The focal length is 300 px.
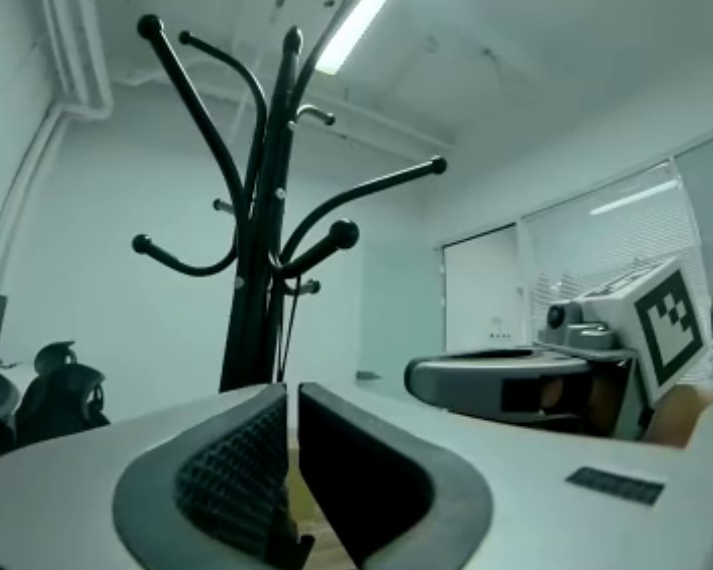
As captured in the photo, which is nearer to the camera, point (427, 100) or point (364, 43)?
point (364, 43)

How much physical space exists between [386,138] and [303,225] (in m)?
3.397

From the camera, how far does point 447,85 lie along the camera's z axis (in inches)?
105.34

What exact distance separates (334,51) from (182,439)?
2078 millimetres

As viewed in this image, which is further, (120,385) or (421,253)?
(421,253)

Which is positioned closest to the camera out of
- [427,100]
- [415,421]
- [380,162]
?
[415,421]

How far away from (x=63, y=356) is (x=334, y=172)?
2.801 meters

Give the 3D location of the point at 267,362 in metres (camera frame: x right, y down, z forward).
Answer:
(-0.085, 0.078, 0.290)

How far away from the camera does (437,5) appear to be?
1789 mm

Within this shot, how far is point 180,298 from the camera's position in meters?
2.107

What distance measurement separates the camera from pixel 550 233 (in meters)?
2.454

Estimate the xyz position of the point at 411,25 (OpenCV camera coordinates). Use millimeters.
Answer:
(550, -2071, 1987)

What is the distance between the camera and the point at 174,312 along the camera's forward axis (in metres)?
2.073

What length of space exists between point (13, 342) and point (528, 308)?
4.072 metres

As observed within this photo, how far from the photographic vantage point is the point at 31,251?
1.470 m

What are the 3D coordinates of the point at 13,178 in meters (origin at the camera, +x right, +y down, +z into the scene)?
(-2.375, -0.668, 1.209)

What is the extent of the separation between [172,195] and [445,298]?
2.935m

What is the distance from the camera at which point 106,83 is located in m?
1.444

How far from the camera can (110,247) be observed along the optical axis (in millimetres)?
1830

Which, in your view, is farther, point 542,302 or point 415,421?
point 542,302

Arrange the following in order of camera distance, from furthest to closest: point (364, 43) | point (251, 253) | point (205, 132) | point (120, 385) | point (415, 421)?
point (364, 43) > point (120, 385) > point (251, 253) > point (205, 132) > point (415, 421)

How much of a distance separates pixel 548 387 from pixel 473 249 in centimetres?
322.5

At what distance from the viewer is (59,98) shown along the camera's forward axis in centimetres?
138.0
